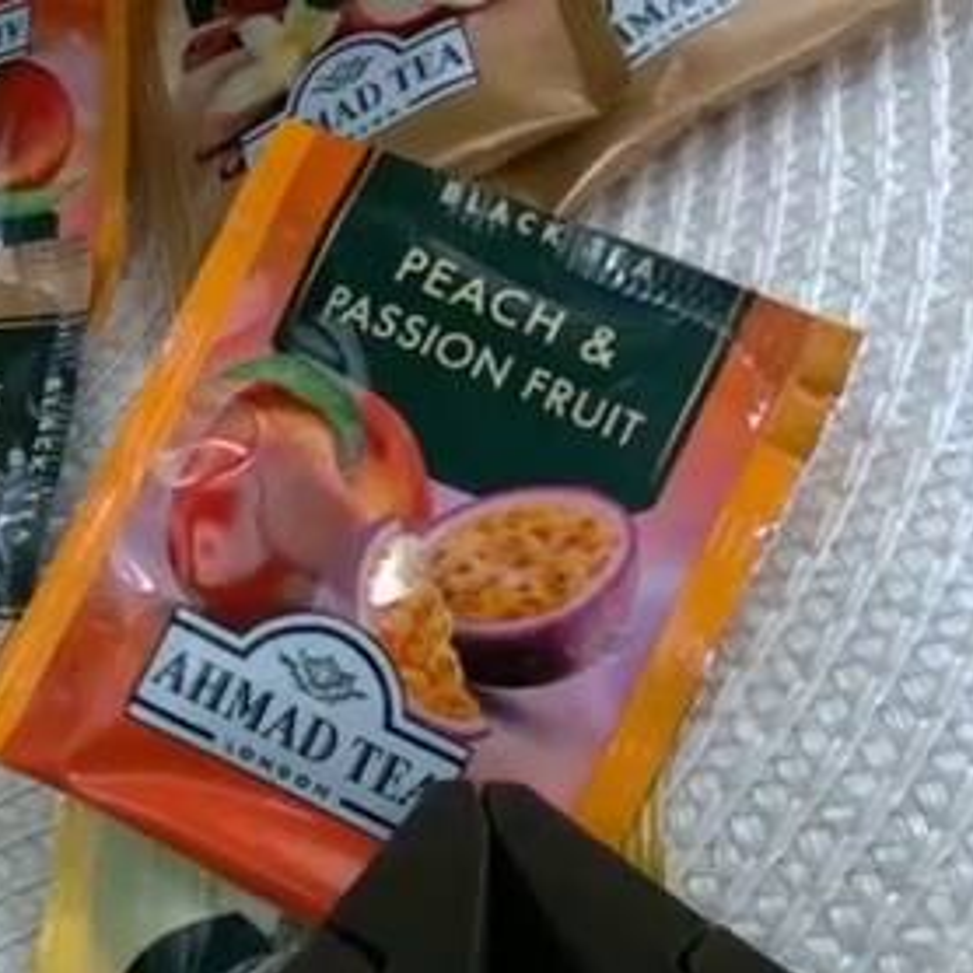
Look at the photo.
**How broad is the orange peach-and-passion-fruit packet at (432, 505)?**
6.1 cm.

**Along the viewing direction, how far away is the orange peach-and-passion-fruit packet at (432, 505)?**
10.8 cm.

